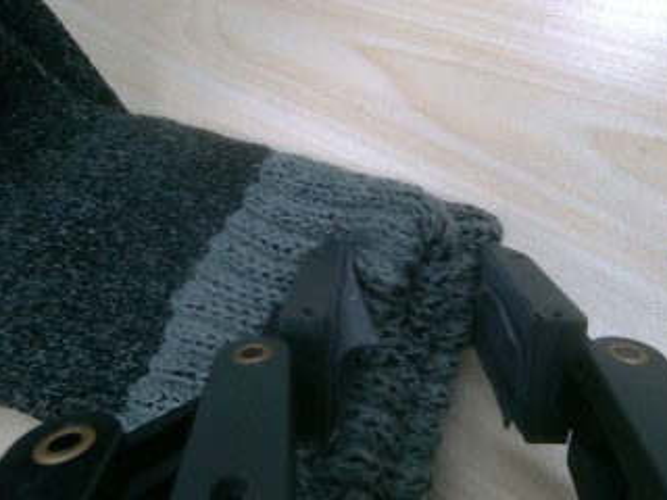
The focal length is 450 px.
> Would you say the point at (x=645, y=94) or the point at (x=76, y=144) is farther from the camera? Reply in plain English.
The point at (x=76, y=144), it's more distant.
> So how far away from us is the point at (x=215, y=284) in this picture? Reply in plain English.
Around 0.111 m.
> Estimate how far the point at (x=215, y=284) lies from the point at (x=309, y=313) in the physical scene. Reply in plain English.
Straight line: 0.045 m.
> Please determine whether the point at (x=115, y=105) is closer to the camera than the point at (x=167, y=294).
no
